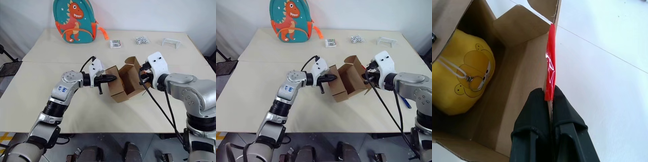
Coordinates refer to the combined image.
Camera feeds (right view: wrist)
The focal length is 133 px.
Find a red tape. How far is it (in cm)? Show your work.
Position in the image: (550, 67)
Edge pixels: (549, 101), (551, 23)
Apparent size = sqrt((551 - 549)^2 + (101 - 23)^2) = 78 px
Actual size: about 4.4 cm
Depth = focal length * actual size / apparent size = 133 * 4.4 / 78 = 7.5 cm
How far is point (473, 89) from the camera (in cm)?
15.4
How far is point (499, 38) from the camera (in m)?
0.205
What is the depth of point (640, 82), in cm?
24.8
